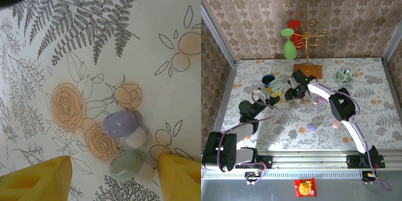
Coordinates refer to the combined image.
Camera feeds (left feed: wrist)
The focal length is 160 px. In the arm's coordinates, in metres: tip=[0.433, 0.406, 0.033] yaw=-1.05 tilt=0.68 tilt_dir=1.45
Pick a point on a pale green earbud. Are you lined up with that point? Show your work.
Pale green earbud: pixel (125, 165)
Spot straight below the gripper: (120, 158)
Gap right in the picture ≈ 0.004 m
Gap up in the picture ≈ -0.002 m
Picture right, in the arm's axes = (cos(yaw), sin(yaw)) = (cos(-1.05), sin(-1.05)) = (0.498, -0.867)
Picture up, in the arm's axes = (-sin(yaw), cos(yaw)) = (0.867, 0.498)
Move = gap right · picture right + gap up · picture up = 0.004 · (0.498, -0.867) + (-0.002) · (0.867, 0.498) = (0.000, -0.004) m
Target = tip + move = (0.433, 0.406) + (0.000, -0.004) = (0.433, 0.402) m
Distance to move = √(0.000² + (-0.004)²) = 0.004 m
Lined up (within 0.02 m)? 0.004 < 0.02, so yes
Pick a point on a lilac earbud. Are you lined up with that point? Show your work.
Lilac earbud: pixel (119, 124)
Spot straight below the gripper: (120, 158)
Gap right in the picture ≈ 0.003 m
Gap up in the picture ≈ 0.023 m
Picture right, in the arm's axes = (cos(yaw), sin(yaw)) = (cos(-1.05), sin(-1.05)) = (0.498, -0.867)
Picture up, in the arm's axes = (-sin(yaw), cos(yaw)) = (0.867, 0.498)
Move = gap right · picture right + gap up · picture up = 0.003 · (0.498, -0.867) + 0.023 · (0.867, 0.498) = (0.021, 0.009) m
Target = tip + move = (0.433, 0.406) + (0.021, 0.009) = (0.454, 0.415) m
Distance to move = √(0.021² + 0.009²) = 0.023 m
Lined up (within 0.02 m)? 0.023 ≥ 0.02, so no
